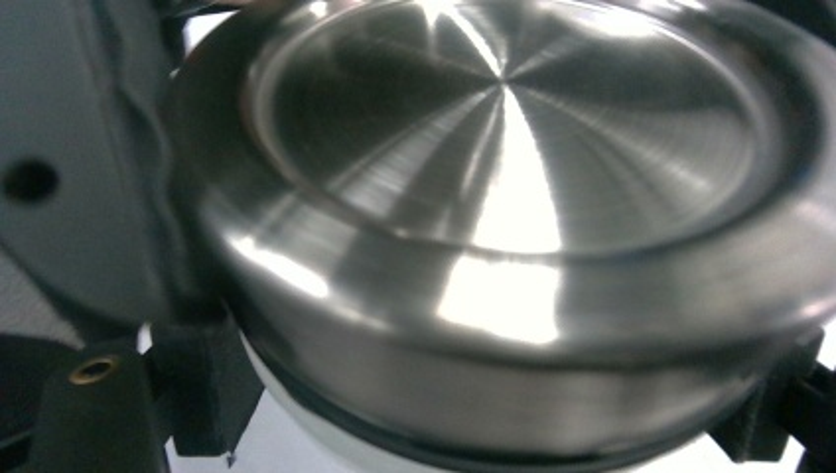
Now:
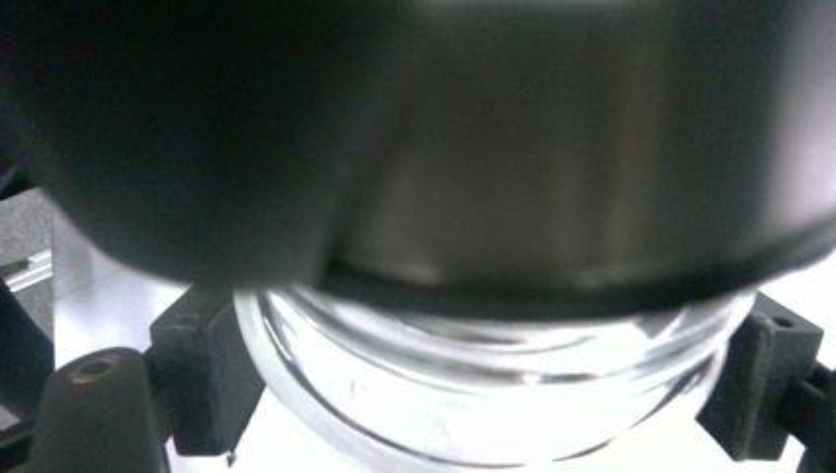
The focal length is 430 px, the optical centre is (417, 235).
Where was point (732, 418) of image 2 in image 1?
on the gripper
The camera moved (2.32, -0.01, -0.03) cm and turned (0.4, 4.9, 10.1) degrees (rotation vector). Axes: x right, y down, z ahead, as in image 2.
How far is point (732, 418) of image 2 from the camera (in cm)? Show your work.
In image 1: it moves with the camera, so can't triangulate
Depth ~ 7.3 cm
